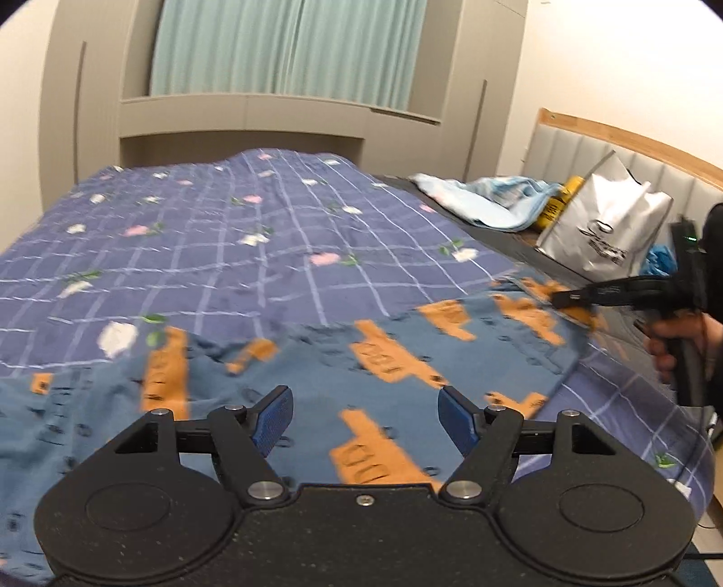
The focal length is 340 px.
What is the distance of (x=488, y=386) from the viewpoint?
263 millimetres

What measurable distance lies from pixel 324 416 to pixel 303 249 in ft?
0.987

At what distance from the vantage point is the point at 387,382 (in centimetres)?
25.7

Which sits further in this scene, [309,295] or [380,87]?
[380,87]

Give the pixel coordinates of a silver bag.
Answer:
(605, 226)

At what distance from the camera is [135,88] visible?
125.2 centimetres

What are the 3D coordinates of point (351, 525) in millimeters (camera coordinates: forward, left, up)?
(50, 3, -37)

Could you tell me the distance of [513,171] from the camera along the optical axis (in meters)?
1.995

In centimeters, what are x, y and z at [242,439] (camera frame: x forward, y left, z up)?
(8.0, 3.2, -3.3)

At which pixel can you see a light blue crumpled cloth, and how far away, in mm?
[487, 198], 1134 mm

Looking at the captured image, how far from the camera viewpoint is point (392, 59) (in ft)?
6.110

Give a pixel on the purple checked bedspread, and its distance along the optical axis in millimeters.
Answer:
(225,252), 463 millimeters

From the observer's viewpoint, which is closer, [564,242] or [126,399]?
[126,399]

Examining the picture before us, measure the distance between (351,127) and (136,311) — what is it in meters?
1.713

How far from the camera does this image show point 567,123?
1340 millimetres

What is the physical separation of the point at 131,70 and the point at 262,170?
1.265m

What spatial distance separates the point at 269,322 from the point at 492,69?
2.297 meters

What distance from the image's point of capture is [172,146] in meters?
1.474

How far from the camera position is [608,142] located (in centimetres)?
113.0

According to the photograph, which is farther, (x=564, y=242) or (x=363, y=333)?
(x=564, y=242)
